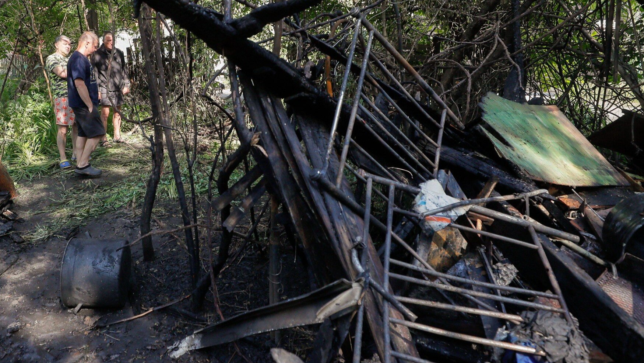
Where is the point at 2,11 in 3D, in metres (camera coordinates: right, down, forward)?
(-7.44, -3.95, 9.58)

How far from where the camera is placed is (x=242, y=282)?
395 cm

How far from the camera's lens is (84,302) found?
3.39 m

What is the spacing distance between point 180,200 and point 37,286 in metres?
1.60

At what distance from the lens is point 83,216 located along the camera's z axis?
5023mm

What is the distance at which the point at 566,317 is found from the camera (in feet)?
7.20

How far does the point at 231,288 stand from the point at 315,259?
5.19 feet

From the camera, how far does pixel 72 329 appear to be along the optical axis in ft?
10.7

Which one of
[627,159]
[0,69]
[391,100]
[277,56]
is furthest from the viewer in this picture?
[0,69]

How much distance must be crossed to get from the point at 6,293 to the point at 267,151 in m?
2.83

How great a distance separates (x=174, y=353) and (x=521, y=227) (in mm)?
2387

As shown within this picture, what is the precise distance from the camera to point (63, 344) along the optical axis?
3107 mm

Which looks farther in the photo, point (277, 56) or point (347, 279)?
point (277, 56)

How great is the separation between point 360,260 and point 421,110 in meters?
2.19

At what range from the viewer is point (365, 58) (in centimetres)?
297

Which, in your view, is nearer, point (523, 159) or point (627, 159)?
point (523, 159)

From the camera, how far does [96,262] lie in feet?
11.1

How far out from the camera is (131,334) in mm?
3272

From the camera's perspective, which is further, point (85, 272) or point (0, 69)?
point (0, 69)

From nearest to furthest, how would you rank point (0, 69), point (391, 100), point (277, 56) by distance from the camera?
point (277, 56) < point (391, 100) < point (0, 69)

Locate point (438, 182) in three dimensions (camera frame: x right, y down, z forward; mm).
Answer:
(758, 7, 3057)

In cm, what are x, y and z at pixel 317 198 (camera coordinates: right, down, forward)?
(-3, 9, 250)

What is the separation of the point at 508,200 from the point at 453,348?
1207mm
